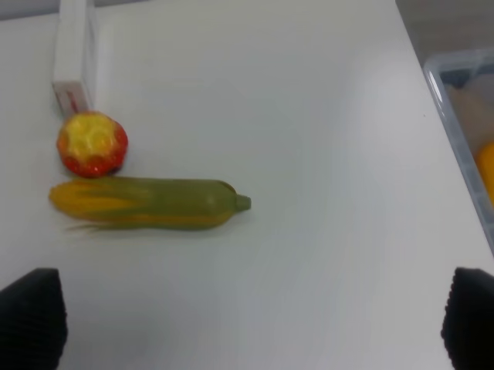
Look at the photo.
- Sideways distance, fingertips to the red-and-yellow toy fruit?
- left 14.3 cm
